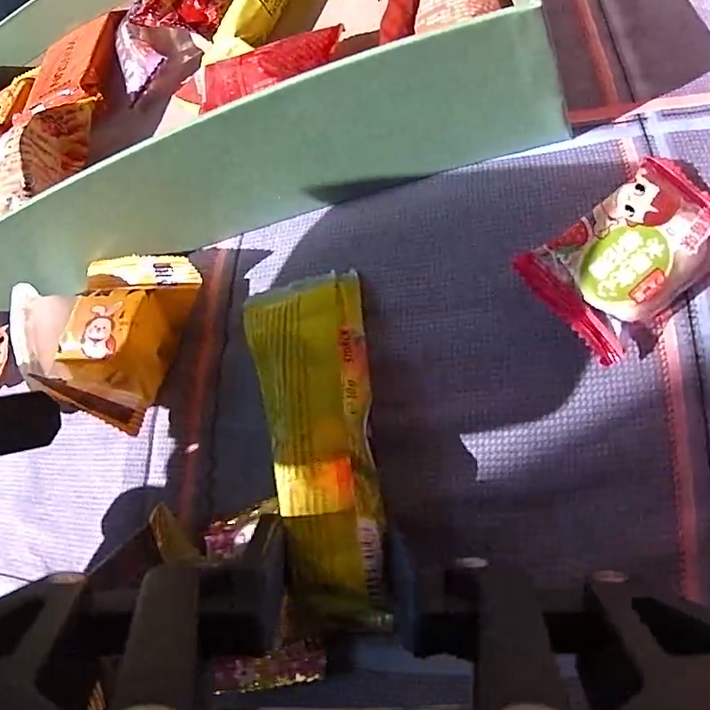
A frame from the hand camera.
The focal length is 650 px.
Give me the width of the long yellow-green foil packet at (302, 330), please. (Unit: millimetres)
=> 23 mm
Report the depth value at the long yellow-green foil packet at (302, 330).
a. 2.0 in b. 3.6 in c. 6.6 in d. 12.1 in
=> c.
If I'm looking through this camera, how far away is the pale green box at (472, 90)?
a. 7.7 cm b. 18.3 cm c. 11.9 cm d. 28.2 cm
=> b.
